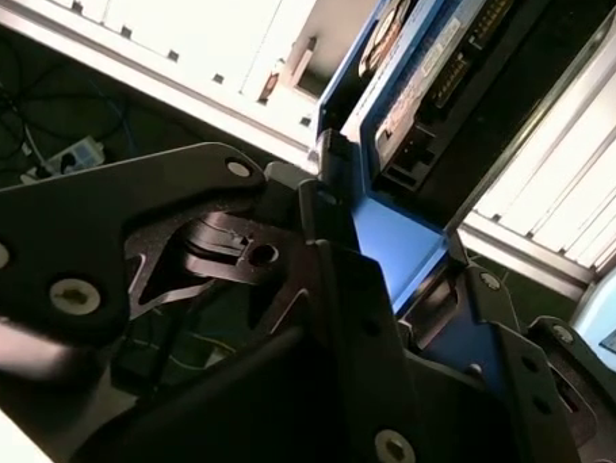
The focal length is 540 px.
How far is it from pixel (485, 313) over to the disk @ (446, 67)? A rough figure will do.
About 56 millimeters.
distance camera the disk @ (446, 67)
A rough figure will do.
Around 120 millimeters.
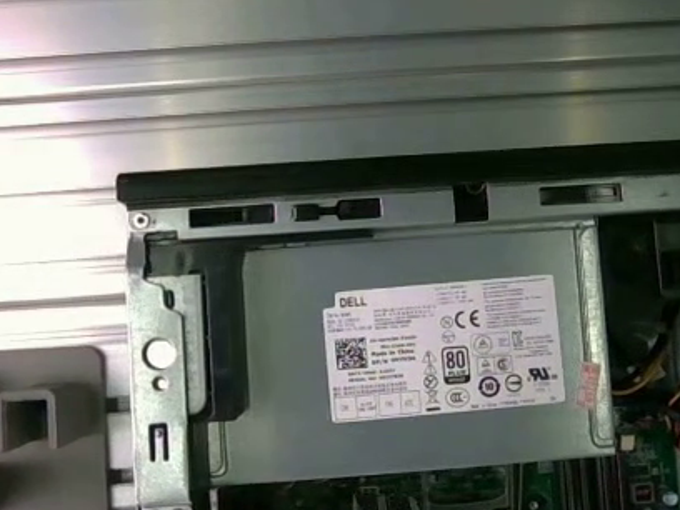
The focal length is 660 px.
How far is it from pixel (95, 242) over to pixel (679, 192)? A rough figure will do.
About 299 millimeters.
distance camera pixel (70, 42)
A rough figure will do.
Around 386 millimeters.
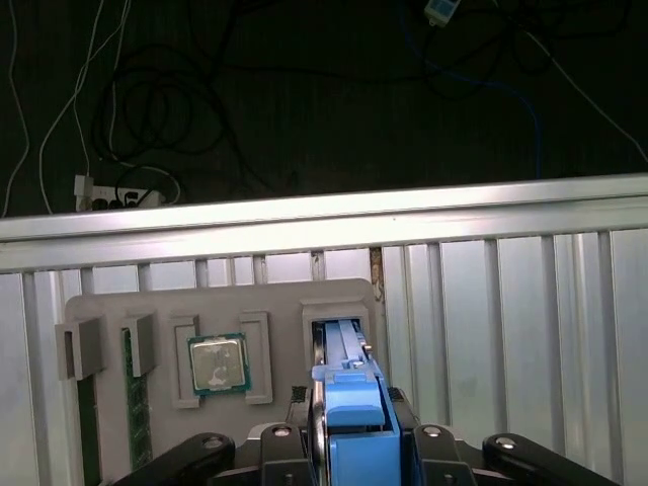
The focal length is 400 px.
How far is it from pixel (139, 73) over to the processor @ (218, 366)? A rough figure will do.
About 1108 millimeters.
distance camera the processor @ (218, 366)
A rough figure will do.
Around 255 millimeters.
